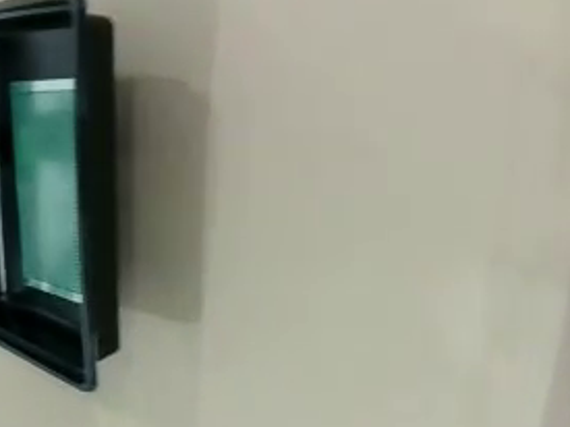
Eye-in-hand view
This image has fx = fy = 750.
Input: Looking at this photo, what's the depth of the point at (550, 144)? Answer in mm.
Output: approx. 262 mm
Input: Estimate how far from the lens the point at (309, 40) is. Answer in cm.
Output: approx. 31.6 cm
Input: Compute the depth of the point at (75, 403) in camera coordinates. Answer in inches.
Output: approx. 17.5 in
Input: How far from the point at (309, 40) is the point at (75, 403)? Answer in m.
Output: approx. 0.273 m
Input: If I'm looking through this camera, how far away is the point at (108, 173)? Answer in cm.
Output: approx. 35.0 cm
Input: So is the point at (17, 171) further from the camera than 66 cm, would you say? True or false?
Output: false
